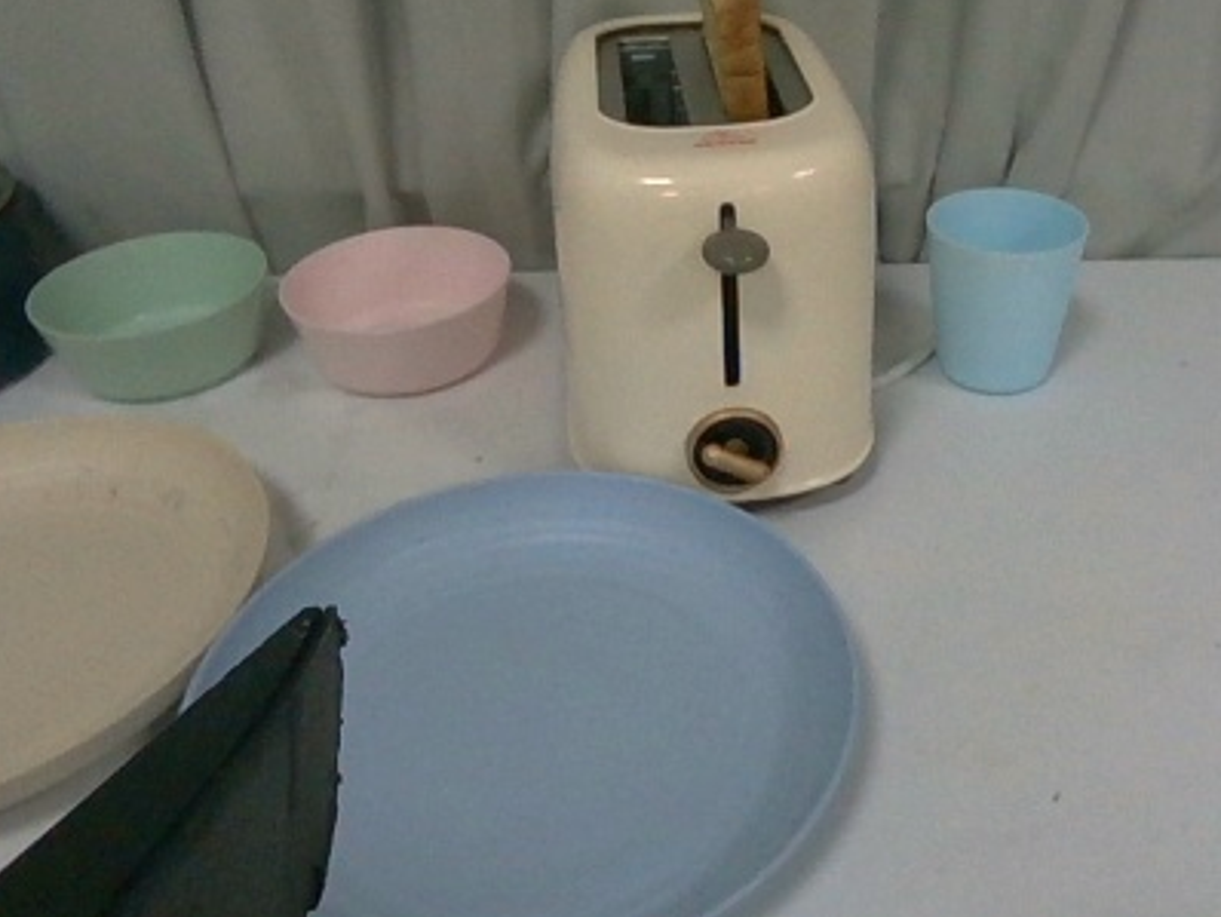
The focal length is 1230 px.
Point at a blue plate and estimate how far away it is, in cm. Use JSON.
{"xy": [602, 670], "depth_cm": 44.4}
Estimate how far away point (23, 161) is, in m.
0.674
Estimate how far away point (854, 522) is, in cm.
52.6
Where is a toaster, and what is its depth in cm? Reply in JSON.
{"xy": [716, 240], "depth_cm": 45.1}
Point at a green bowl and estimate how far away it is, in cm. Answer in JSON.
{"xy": [96, 308], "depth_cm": 65.8}
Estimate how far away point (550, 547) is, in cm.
50.0
